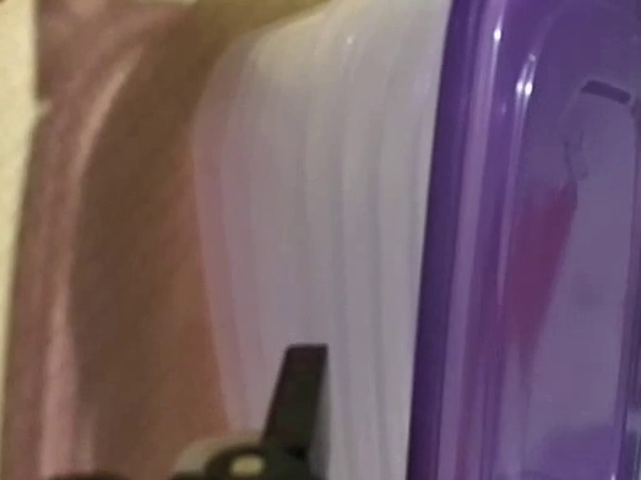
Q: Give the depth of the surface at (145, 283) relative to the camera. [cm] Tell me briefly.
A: In camera coordinates, the surface at (145, 283) has a depth of 23.5 centimetres.
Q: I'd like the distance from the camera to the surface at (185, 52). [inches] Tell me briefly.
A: In this image, the depth of the surface at (185, 52) is roughly 9.3 inches.
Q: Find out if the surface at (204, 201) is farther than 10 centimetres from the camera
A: Yes
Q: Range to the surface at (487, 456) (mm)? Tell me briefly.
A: The z-distance from the camera to the surface at (487, 456) is 196 millimetres.
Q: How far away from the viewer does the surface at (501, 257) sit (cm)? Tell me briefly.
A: The surface at (501, 257) lies at roughly 18.1 centimetres from the camera.
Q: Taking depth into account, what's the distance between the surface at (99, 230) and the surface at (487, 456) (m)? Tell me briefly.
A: As the crow flies, the surface at (99, 230) to the surface at (487, 456) is 0.105 metres.
